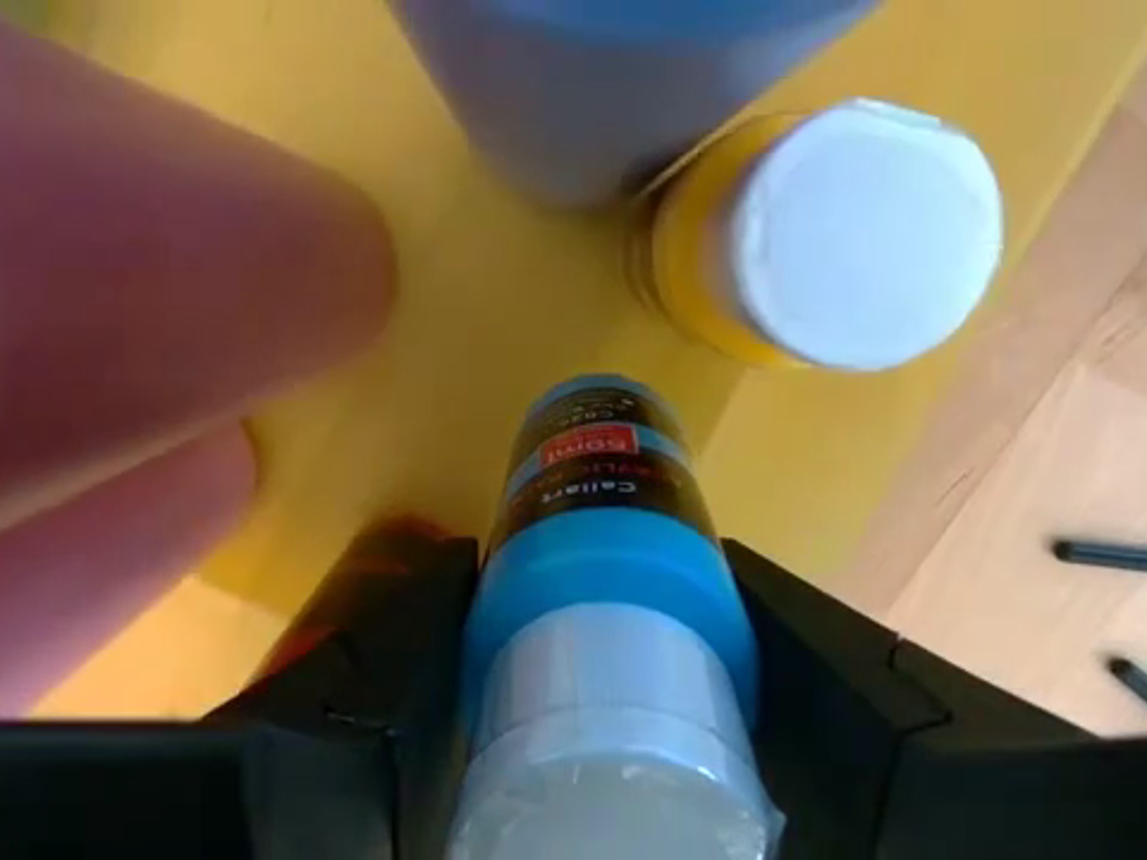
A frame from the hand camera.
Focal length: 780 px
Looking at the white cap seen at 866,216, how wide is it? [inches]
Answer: Best guess: 1.0 inches.
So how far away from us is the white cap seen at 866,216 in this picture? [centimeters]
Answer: I'd say 7.4 centimeters.
